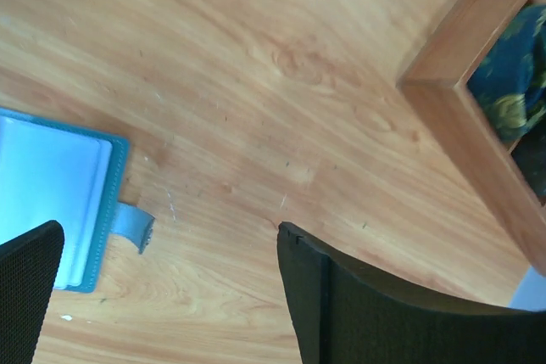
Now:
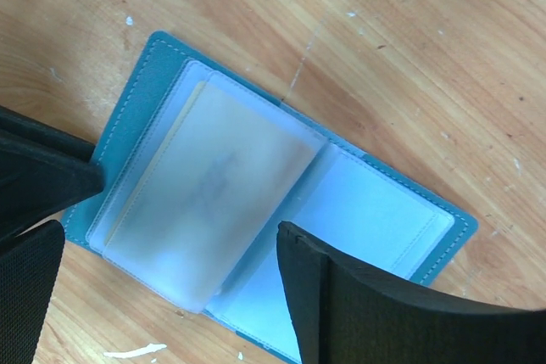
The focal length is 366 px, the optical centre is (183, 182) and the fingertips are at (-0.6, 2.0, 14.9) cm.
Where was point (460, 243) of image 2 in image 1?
[124, 158]
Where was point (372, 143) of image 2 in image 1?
[60, 108]
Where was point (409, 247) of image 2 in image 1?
[94, 171]
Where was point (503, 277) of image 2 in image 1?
[183, 171]
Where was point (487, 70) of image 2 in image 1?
[113, 40]
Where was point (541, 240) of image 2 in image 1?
[195, 140]
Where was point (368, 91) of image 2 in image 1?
[42, 72]
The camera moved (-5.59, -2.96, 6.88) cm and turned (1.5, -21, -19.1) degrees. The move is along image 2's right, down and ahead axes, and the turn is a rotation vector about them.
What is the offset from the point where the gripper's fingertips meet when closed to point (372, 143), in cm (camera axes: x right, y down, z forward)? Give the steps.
Match in image 1: (60, 108)
Lens distortion: small
Without the rotation = (60, 108) rotated by (-1.5, 21, 19.1) degrees = (224, 108)
Shift in x = 224 - 372 = -148 px
Pixels from centre = 224 - 183 = 41 px
Depth = (focal length * move right - pixels from centre * move ahead) / shift = (366 * (-5.59) - 41 * 6.88) / (-148) = (-2045.94 - 282.08) / (-148) = -2328.02 / (-148) = 15.7 cm
Right of the camera = (x - centre x) * depth / focal length = (372 - 183) * 15.7 / 366 = 8.1 cm
Down from the camera = (y - centre y) * depth / focal length = (143 - 182) * 15.7 / 366 = -1.7 cm
From the fingertips = (right, down, depth) - fingertips = (8.1, -1.7, 15.7) - (-0.6, 2.0, 14.9) = (8.7, -3.7, 0.8) cm
Between the fingers? no
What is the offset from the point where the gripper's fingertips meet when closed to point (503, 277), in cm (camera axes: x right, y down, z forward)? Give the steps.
Match in image 1: (183, 171)
Lens distortion: small
Without the rotation = (183, 171) rotated by (-1.5, 21, 19.1) degrees = (323, 204)
Shift in x = 323 - 503 = -180 px
Pixels from centre = 323 - 183 = 140 px
Depth = (focal length * move right - pixels from centre * move ahead) / shift = (366 * (-5.59) - 140 * 6.88) / (-180) = (-2045.94 - 963.2) / (-180) = -3009.14 / (-180) = 16.7 cm
Right of the camera ~ 14.8 cm
Down from the camera ~ 4.4 cm
From the fingertips = (right, down, depth) - fingertips = (14.8, 4.4, 16.7) - (-0.6, 2.0, 14.9) = (15.4, 2.4, 1.8) cm
Between the fingers? no
